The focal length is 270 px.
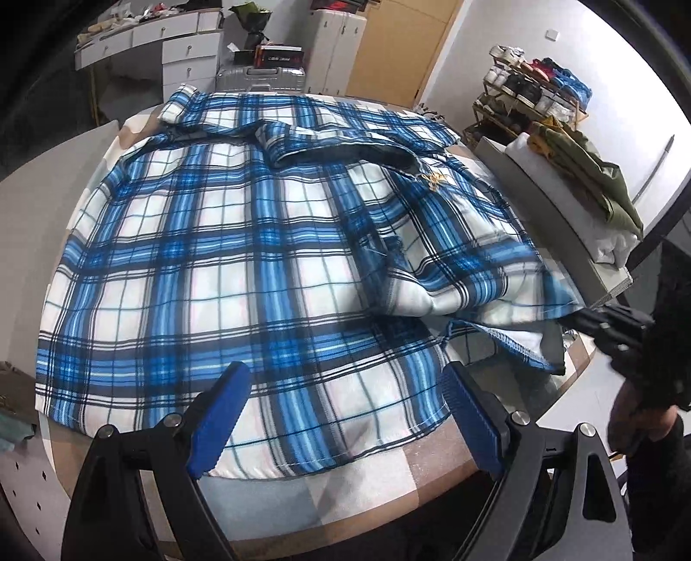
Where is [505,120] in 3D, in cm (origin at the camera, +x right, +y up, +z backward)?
(87.3, 95.6, -102.3)

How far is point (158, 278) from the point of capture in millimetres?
153

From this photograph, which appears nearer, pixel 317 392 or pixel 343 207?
pixel 317 392

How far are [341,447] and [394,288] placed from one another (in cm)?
10.3

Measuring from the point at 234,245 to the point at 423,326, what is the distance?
15.6cm

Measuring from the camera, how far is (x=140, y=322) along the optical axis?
13.4 centimetres

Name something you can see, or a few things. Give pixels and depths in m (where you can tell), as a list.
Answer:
- large blue-and-white plaid shirt [242, 259]: 0.179 m
- grey bench [557, 225]: 0.334 m
- shoe rack [531, 99]
- round table [328, 488]: 0.129 m
- silver suitcase [259, 80]: 0.935 m
- wooden door [402, 43]

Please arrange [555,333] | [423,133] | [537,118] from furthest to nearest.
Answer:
[537,118]
[423,133]
[555,333]

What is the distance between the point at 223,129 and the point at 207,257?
0.191m

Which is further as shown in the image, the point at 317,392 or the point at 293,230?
the point at 293,230

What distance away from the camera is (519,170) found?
38.4 cm

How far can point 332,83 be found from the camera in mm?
1196

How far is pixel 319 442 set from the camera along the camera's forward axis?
0.441 ft

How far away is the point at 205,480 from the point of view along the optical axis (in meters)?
0.111

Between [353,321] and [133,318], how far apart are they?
0.155 meters

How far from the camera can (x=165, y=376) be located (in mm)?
124

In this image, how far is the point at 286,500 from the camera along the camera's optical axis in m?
0.119

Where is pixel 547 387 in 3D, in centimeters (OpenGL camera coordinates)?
(20.5, -9.6, -20.0)
